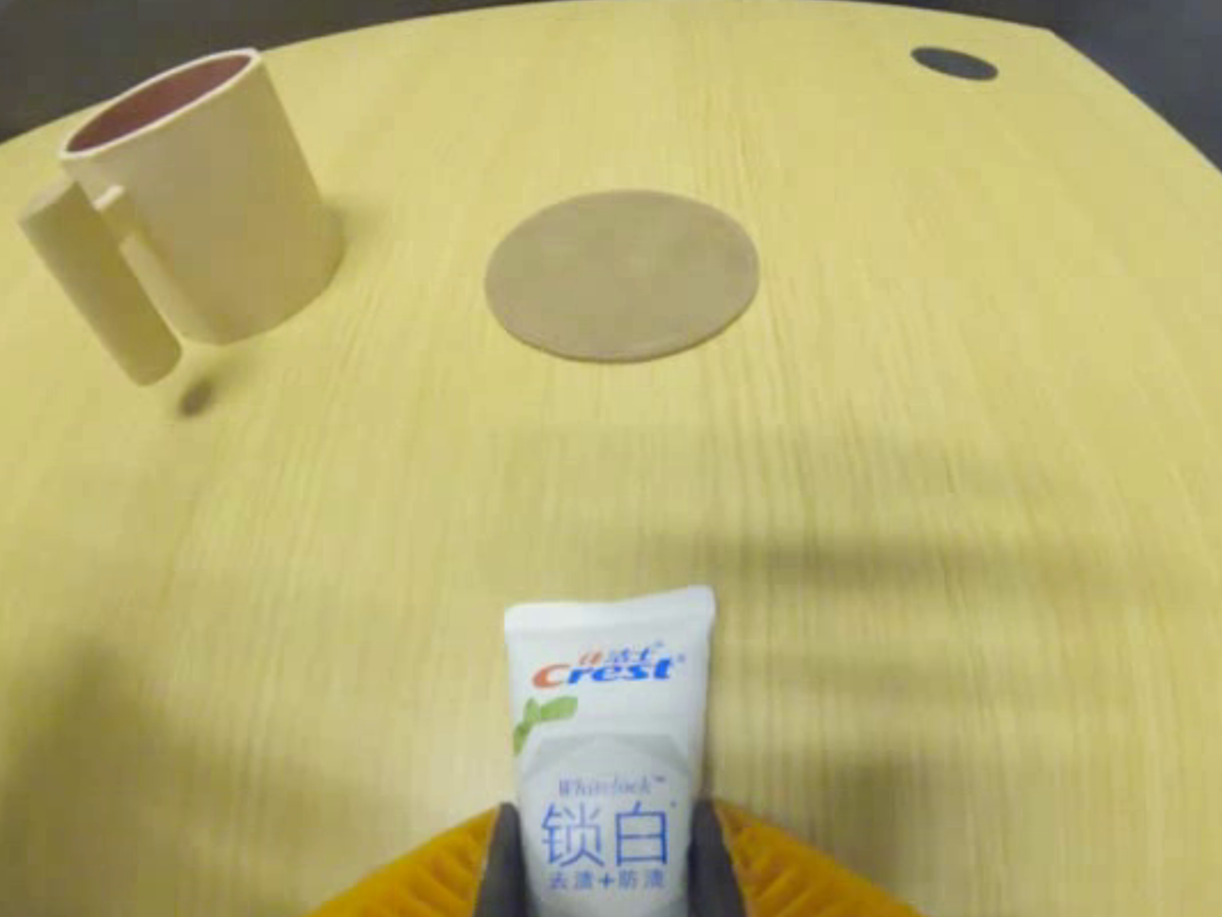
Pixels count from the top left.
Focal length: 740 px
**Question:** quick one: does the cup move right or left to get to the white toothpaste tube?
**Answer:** Right.

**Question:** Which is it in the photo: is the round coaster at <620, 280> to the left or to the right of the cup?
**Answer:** Right.

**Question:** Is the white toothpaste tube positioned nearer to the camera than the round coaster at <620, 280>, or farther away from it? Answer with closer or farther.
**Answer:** Closer.

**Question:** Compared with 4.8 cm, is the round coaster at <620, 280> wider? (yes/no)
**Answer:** Yes.

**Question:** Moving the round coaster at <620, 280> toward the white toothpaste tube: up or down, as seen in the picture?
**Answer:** Down.

